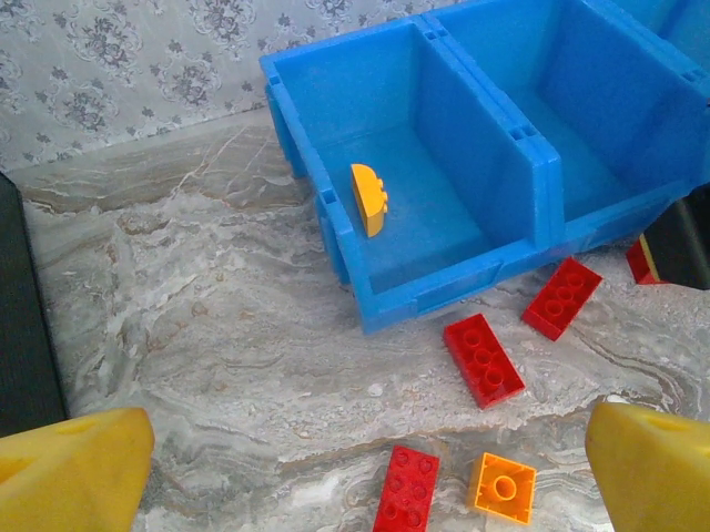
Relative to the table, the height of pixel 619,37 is 0.111 metres.
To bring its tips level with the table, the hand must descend 0.237 metres.
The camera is 0.334 metres above the table.
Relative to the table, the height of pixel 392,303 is 0.057 metres.
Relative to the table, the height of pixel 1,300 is 0.070 metres.
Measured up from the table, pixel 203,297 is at 0.000 metres.
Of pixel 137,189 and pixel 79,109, pixel 137,189 is lower.
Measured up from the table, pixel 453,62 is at 0.112 metres.
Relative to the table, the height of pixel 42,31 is 0.120 metres.
